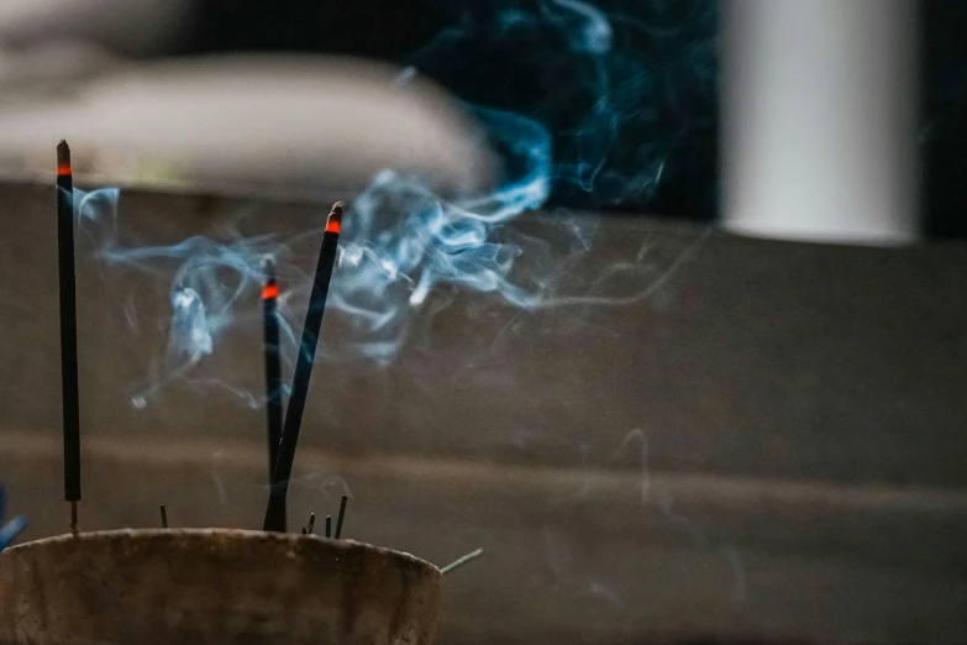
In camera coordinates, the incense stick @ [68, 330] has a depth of 51 centimeters.
